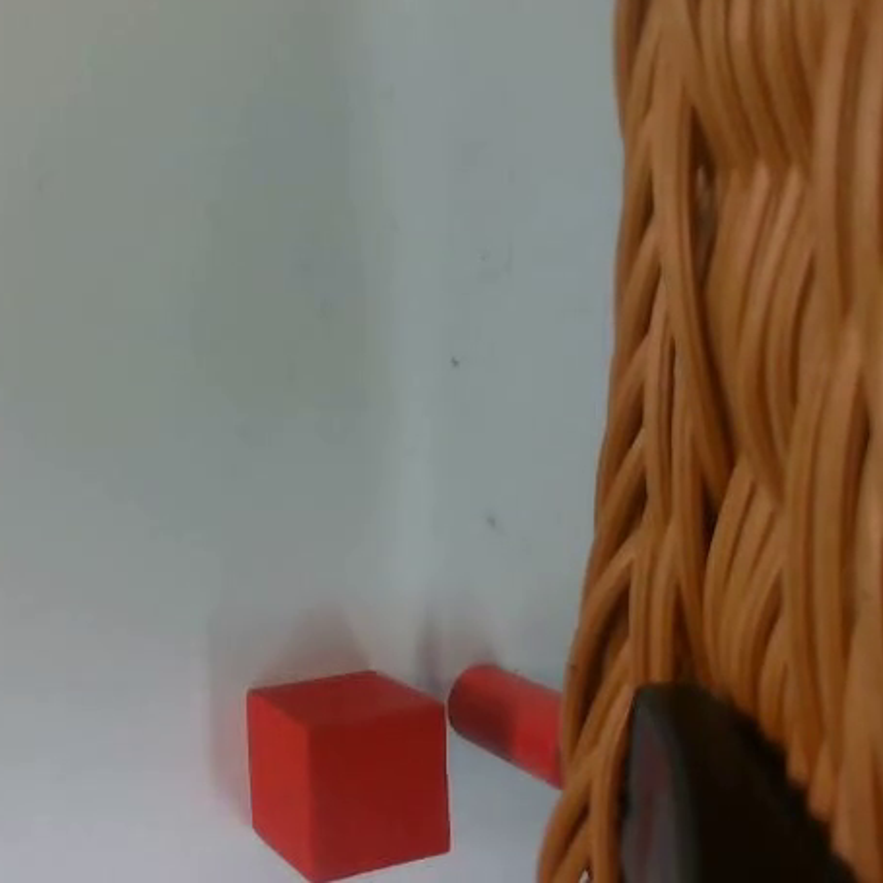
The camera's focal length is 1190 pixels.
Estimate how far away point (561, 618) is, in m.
0.456
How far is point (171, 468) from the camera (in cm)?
38.9
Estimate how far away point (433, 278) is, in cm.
42.8
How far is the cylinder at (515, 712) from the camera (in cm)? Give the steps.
Actual size: about 2.8 cm
Edge pixels: (495, 755), (531, 682)
Apparent size = sqrt((531 - 495)^2 + (755 - 682)^2) = 81 px
Distance from the camera = focal length * actual size / apparent size = 1190 * 2.8 / 81 = 41.1 cm
